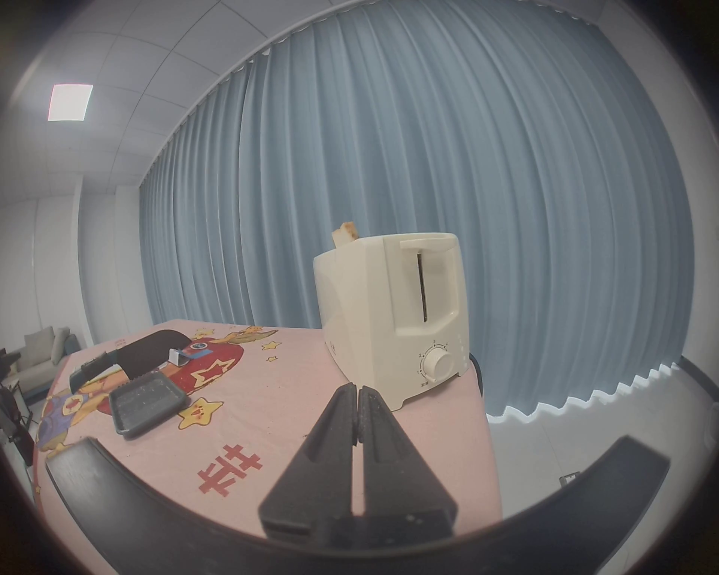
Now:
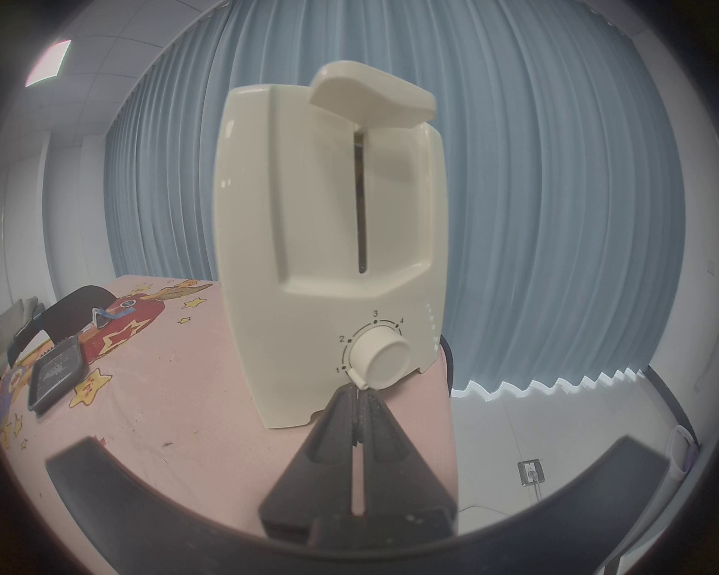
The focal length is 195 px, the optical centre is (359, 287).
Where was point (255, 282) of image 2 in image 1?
[384, 329]
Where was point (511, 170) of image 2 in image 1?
[517, 204]
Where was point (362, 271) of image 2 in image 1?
[425, 321]
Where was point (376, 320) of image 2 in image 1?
[435, 344]
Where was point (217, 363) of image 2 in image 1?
[320, 385]
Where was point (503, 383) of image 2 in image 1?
[540, 404]
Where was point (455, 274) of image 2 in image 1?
[480, 306]
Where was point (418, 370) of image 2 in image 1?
[458, 373]
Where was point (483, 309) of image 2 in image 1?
[510, 334]
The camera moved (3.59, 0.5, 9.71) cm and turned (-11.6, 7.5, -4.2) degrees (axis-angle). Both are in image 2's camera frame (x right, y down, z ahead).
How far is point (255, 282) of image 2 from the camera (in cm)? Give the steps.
Match in image 1: (384, 329)
Lens distortion: too large to triangulate
Depth ≈ 6.6 cm
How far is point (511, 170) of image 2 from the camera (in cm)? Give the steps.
Match in image 1: (517, 204)
Lens distortion: too large to triangulate
Depth ≈ 54.2 cm
